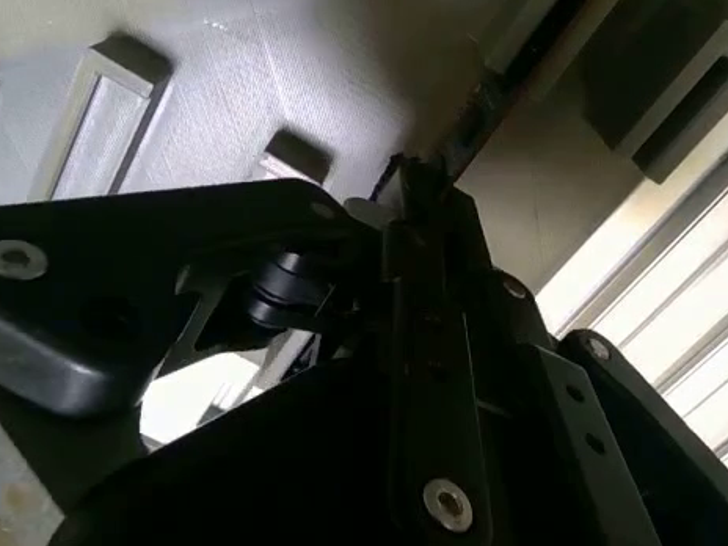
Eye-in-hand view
Query: Need the closer of the point at (x=206, y=33) and the point at (x=724, y=479) to the camera.
Result: the point at (x=724, y=479)
Query: Who is nearer to the camera, the point at (x=126, y=451) or the point at (x=507, y=220)?
Result: the point at (x=126, y=451)
Query: In three-dimensional space, how far apart are the point at (x=206, y=33) and the point at (x=131, y=300)?
Result: 9.5 cm
Query: What is the true 3D distance from the point at (x=724, y=479) to the point at (x=44, y=485)?
Result: 8.6 cm
Query: Distance from camera: which is greater, the point at (x=520, y=267) or the point at (x=44, y=485)?
Result: the point at (x=520, y=267)
Query: Calculate the distance from the point at (x=520, y=267) to the point at (x=507, y=220).
Result: 1.6 cm
Query: What's the range from the camera to the point at (x=131, y=300)?
Result: 7.9 cm
